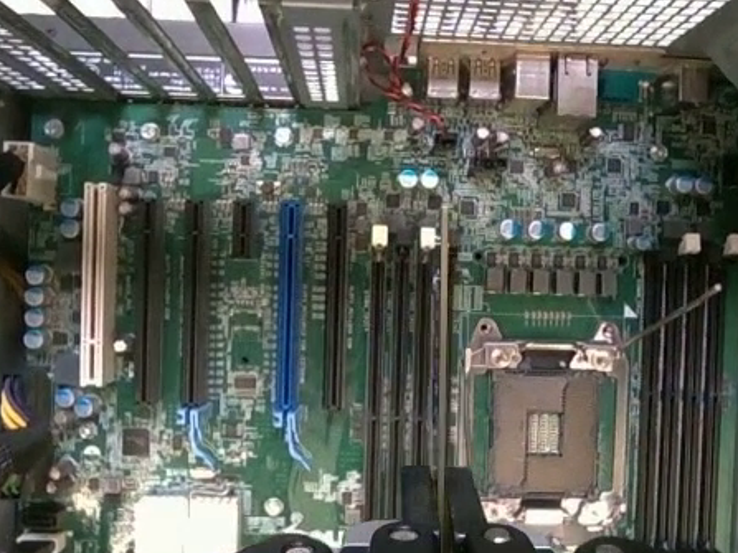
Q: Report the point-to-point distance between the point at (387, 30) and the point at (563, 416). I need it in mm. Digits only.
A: 181
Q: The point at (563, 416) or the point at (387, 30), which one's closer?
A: point at (387, 30)
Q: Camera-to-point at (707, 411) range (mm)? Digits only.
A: 290
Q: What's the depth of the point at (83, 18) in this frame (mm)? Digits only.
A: 199
